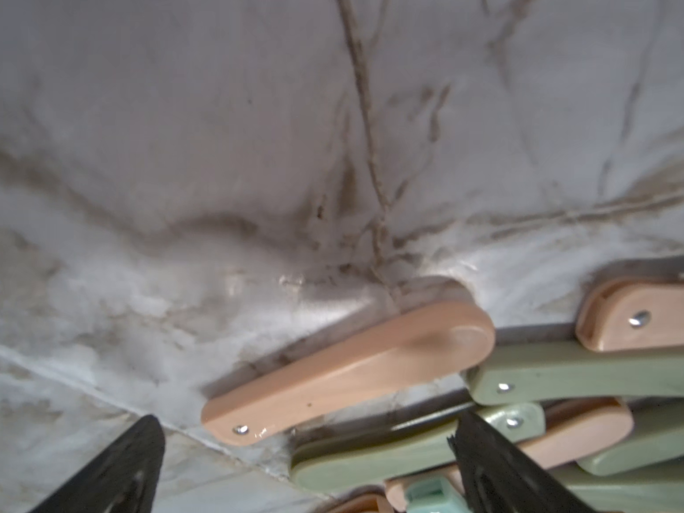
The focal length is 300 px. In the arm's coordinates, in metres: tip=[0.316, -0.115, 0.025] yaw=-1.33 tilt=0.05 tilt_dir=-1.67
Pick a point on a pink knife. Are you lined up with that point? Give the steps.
Pink knife: at (349, 374)
Spot straight below the gripper: (308, 411)
Error right in the picture ≈ 0.012 m
Error up in the picture ≈ 0.017 m
Picture right, in the arm's axes = (cos(yaw), sin(yaw)) = (cos(-1.33), sin(-1.33)) = (0.238, -0.971)
Picture up, in the arm's axes = (-sin(yaw), cos(yaw)) = (0.971, 0.238)
Move = error right × picture right + error up × picture up = 0.012 × (0.238, -0.971) + 0.017 × (0.971, 0.238) = (0.019, -0.008) m
Target = tip + move = (0.316, -0.115) + (0.019, -0.008) = (0.335, -0.123) m
Distance to move = √(0.019² + (-0.008)²) = 0.021 m
Lined up (within 0.02 m)? 0.021 ≥ 0.02, so no
